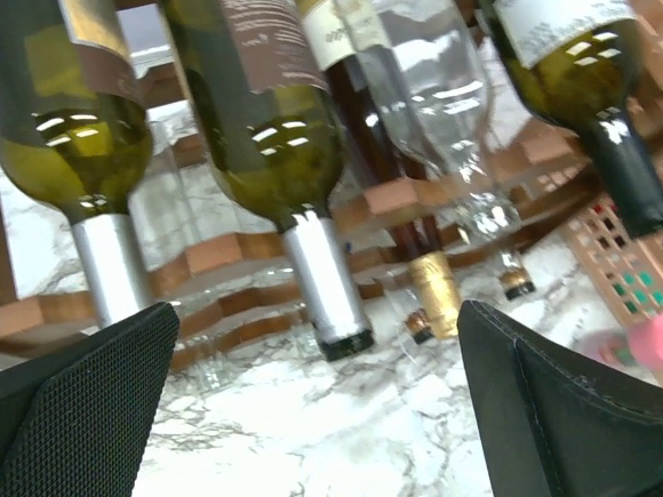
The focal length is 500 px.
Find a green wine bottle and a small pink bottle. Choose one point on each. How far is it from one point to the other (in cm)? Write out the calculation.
Green wine bottle: at (253, 82), depth ~ 23.3 cm
Small pink bottle: at (661, 345), depth ~ 38.6 cm
Gap in the image plane ~ 33.2 cm
Depth gap = 38.6 - 23.3 = 15.3 cm
Straight-line distance = sqrt(gap in the image plane**2 + depth gap**2) = sqrt(33.2**2 + 15.3**2) = 36.6 cm
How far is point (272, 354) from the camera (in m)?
0.48
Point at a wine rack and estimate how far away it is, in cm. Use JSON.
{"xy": [4, 326], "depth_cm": 22.2}
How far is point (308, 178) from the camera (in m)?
0.24
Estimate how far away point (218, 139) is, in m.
0.24
